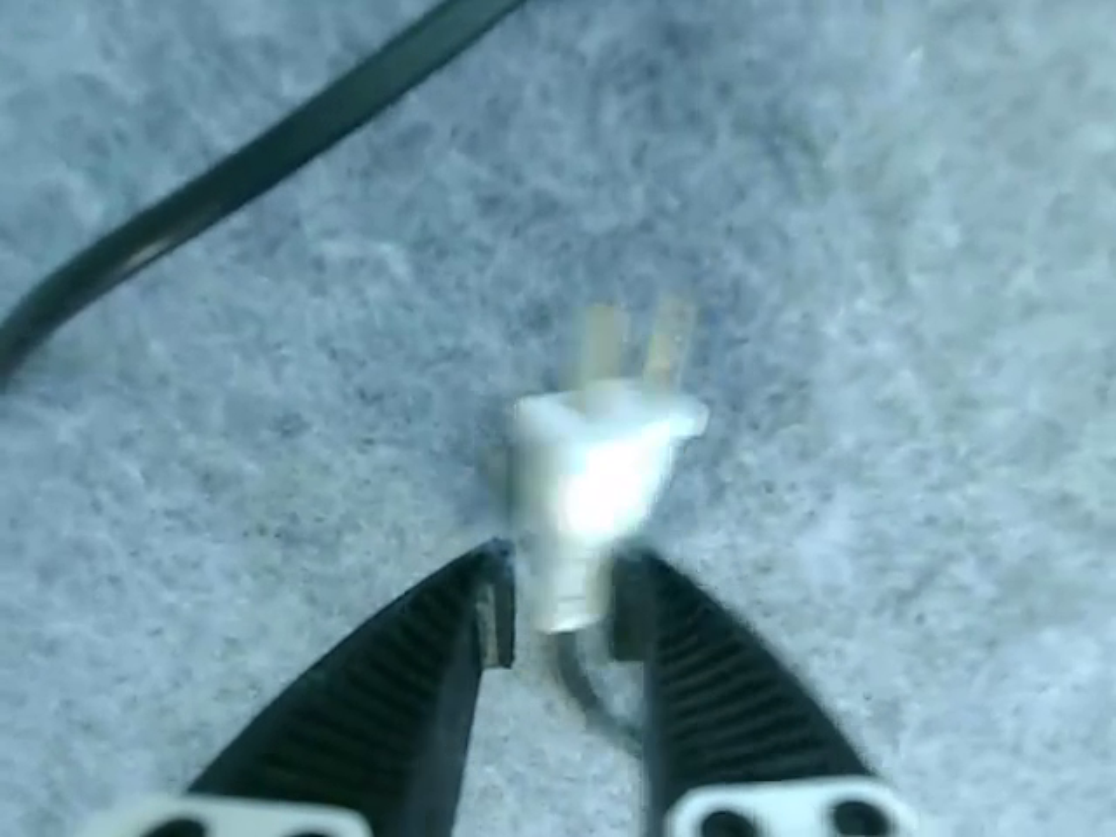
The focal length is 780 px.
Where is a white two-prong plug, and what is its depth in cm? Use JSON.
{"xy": [621, 469], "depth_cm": 10.9}
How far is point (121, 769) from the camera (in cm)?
14.4
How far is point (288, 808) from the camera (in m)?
0.074
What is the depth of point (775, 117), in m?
0.103
